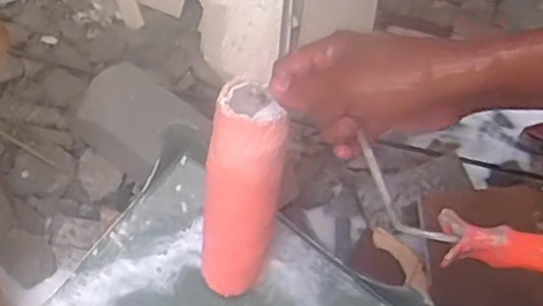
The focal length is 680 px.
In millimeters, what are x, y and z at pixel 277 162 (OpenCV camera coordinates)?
(3, 7, 497)

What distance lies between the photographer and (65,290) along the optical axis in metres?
0.64

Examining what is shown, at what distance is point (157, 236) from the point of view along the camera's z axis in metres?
0.68

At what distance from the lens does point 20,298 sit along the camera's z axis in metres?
0.73

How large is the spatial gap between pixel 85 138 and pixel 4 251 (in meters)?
0.17

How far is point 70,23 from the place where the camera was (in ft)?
3.09

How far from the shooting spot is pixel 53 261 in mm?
754

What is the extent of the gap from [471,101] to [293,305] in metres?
0.30

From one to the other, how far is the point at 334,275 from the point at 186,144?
201 mm

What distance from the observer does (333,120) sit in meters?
0.46

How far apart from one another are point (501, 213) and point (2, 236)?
59.9 cm

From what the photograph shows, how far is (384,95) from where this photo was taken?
0.42 m

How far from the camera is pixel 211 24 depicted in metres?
0.95

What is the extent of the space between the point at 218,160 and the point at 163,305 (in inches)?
8.21

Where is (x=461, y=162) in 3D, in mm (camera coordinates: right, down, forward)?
(233, 14, 902)

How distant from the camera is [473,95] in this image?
428 millimetres

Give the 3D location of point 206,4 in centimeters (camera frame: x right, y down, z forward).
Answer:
(-9.3, -20.7, 95.5)
